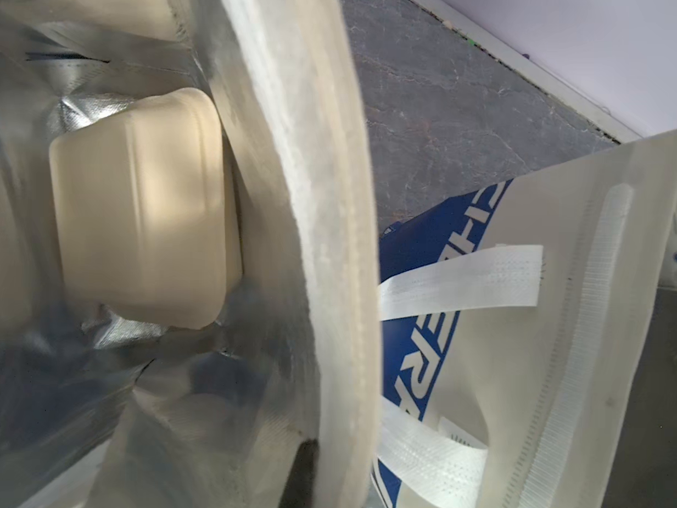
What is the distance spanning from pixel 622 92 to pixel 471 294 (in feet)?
1.267

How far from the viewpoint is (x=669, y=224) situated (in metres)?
0.137

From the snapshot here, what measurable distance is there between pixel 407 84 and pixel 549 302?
0.998 ft

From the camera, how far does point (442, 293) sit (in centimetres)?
19.7

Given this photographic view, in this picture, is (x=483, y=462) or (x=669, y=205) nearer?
(x=669, y=205)

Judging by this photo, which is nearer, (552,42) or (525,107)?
(552,42)

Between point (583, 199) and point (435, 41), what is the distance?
31.6 centimetres

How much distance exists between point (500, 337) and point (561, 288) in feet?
0.108

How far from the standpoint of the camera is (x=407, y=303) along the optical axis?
0.222m

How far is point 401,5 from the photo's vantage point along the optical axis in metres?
0.406

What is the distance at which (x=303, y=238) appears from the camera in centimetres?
6.1

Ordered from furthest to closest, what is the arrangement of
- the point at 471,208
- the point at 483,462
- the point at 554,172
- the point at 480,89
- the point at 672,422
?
the point at 480,89, the point at 471,208, the point at 554,172, the point at 483,462, the point at 672,422

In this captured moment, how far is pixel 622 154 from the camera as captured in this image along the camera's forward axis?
0.156 m

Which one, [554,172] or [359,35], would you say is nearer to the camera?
[554,172]

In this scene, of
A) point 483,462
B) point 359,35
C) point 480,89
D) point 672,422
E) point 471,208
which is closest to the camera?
point 672,422

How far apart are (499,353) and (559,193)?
7.4 centimetres

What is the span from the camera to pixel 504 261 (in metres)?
0.172

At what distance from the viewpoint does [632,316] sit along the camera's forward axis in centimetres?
13.8

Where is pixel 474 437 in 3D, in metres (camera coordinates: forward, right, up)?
(0.169, 0.060, -0.077)

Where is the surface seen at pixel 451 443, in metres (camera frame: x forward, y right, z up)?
(0.159, 0.047, -0.074)

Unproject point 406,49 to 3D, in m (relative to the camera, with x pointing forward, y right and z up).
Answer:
(0.404, 0.071, 0.205)

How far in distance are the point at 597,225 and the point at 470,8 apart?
351mm

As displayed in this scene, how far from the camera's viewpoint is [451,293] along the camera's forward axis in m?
0.192
